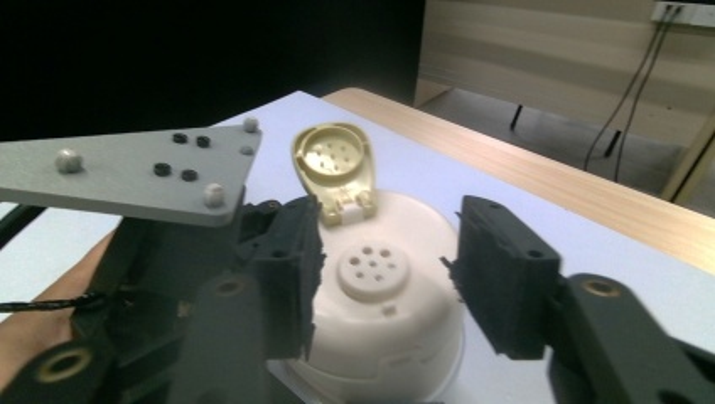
Give me the depth of the round cream plastic container at 383,298.
~0.118 m

For this image, is the camera closer to the point at 618,31 or not, when compared with the point at 220,76? Answer yes or no.
no

Is the point at 400,325 at a shallower depth than the point at 93,69? Answer yes or no.
yes

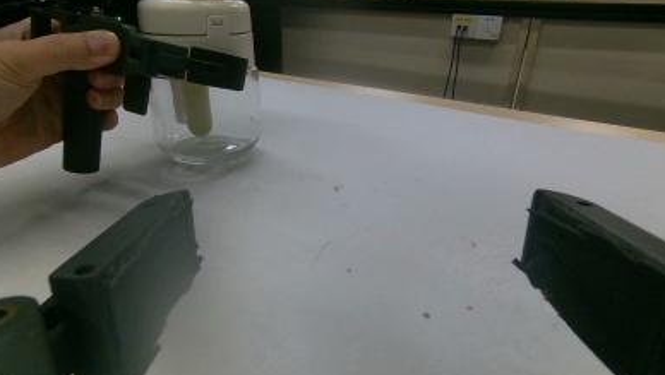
Give me the depth of the lid at 194,19.
~0.239 m

For this image, is the camera closer to the point at 124,50 or not, when compared with the point at 664,148? Answer yes or no.
yes

Is the point at 371,0 at a shallower depth than the point at 417,331? Answer yes or no.
no

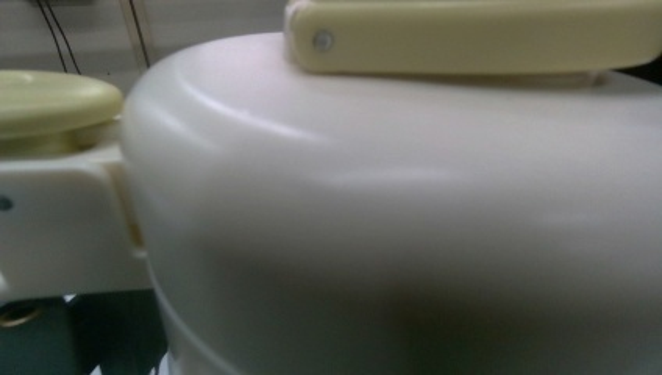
Give me the depth of the point at 69,66.
~1.045 m

